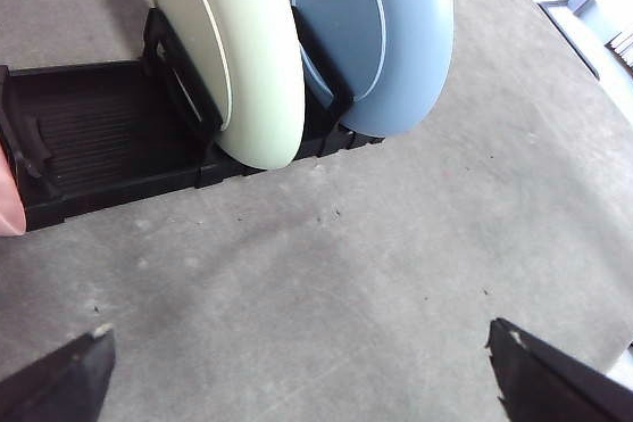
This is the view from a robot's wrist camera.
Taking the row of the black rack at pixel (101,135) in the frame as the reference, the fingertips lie below it.
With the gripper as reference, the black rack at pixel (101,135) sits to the left.
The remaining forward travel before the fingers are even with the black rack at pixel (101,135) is 279 mm.
